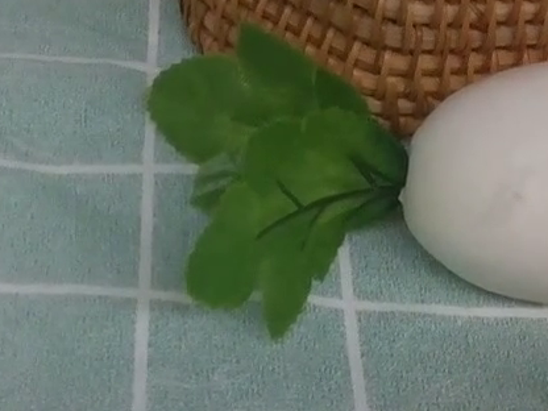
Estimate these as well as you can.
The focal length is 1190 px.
Query: Give the 3D distance separating the point at [399, 290] and the point at [272, 42].
Result: 6.7 centimetres
Query: What's the depth to the point at [297, 376]?
Result: 25.3 centimetres
Query: Depth to the point at [16, 38], please.
Result: 32.3 centimetres
Query: Distance from the point at [16, 38] to the point at [227, 211]?
Result: 10.7 centimetres
Query: Quick one: depth of the point at [272, 42]?
Result: 28.5 centimetres
Query: So how far away from us is the point at [399, 290] in this picture?
Result: 27.4 centimetres
